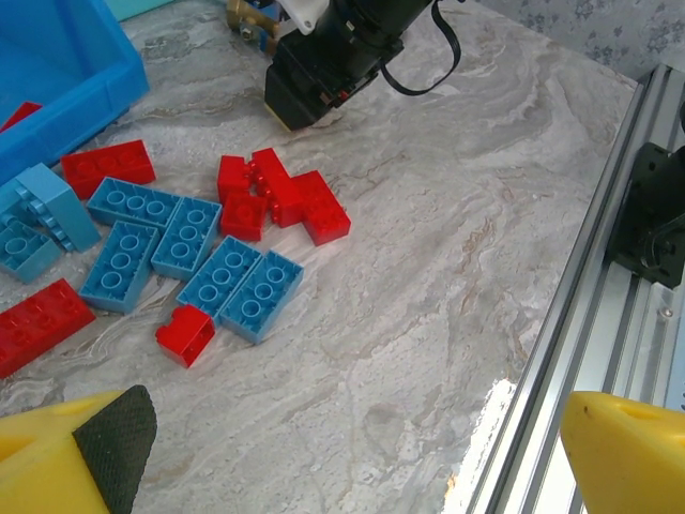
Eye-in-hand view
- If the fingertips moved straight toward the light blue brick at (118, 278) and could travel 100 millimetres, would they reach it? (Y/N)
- N
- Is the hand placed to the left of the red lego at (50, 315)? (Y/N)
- N
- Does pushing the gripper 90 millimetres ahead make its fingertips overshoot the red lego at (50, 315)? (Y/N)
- N
